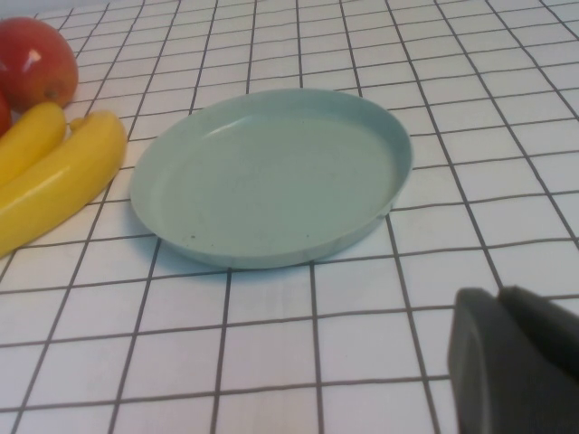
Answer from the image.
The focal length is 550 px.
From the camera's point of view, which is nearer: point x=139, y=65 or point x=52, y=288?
point x=52, y=288

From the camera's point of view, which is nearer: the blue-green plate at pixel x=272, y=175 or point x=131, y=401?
point x=131, y=401

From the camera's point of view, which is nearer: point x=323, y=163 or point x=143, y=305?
point x=143, y=305

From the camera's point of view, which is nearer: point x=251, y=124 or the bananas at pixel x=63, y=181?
the bananas at pixel x=63, y=181

